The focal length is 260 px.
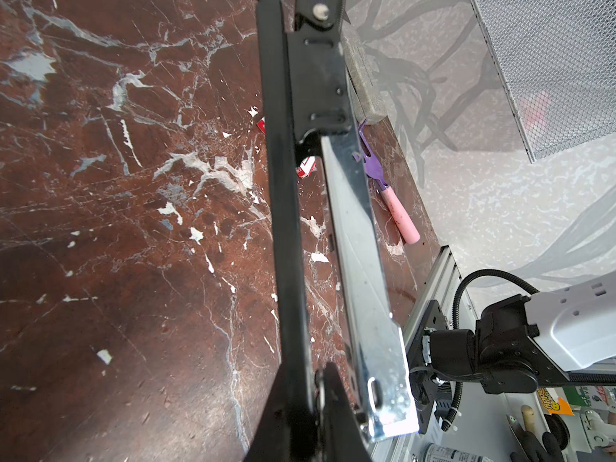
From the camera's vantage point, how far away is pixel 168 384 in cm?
15.5

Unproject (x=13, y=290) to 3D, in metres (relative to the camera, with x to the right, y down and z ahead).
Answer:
(-0.137, 0.026, 0.122)

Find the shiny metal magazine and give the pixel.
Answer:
(358, 260)

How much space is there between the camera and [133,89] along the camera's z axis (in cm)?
18.7

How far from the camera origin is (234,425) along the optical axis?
17.5cm

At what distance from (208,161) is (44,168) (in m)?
0.097

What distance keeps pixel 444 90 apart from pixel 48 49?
620 millimetres

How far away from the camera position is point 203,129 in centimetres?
21.9

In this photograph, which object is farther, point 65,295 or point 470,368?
point 470,368

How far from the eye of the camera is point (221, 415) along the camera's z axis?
171 millimetres

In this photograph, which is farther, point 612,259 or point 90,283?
point 612,259

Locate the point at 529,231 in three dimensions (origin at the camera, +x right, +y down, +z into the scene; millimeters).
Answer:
(462, 0, 536)

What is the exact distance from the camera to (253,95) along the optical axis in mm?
276

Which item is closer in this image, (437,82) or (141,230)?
(141,230)

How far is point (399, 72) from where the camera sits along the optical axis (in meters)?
0.587

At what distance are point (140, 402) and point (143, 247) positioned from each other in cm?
8.2

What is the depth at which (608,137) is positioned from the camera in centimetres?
43.7

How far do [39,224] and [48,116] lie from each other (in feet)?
0.198
